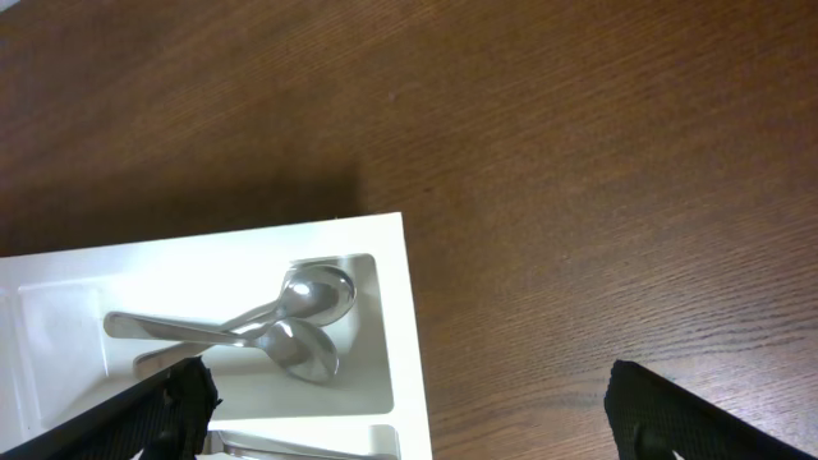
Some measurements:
1. How far in the gripper's pointing direction does the spoon at pixel x=294, y=343 lie beyond the fingertips? Reply in plain English.
0.153 m more.
2. How distant is the utensil at pixel x=320, y=293 from the gripper fingertips? Reply in plain English.
Around 0.189 m to the utensil at pixel x=320, y=293.
3. does the gripper need to shift left to line up with the spoon at pixel x=294, y=343
Yes.
